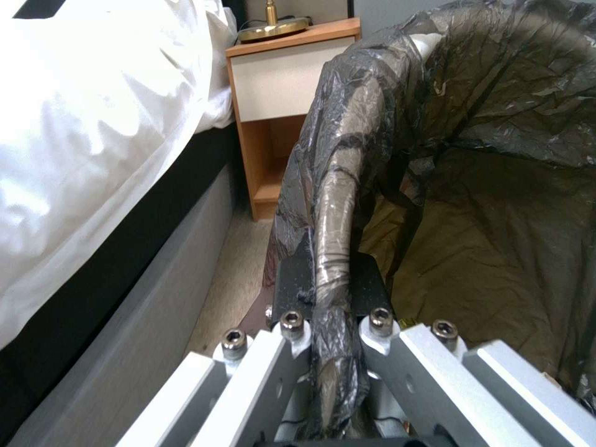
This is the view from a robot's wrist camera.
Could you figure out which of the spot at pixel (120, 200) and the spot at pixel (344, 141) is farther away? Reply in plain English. That would be the spot at pixel (120, 200).
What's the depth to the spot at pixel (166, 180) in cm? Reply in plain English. The depth is 65.6 cm.
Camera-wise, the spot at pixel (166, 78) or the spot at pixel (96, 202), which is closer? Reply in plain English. I'd say the spot at pixel (96, 202).
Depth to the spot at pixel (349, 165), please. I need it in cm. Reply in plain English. That's 11.6 cm.
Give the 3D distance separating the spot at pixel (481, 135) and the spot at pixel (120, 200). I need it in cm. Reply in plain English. Looks like 50.1 cm.
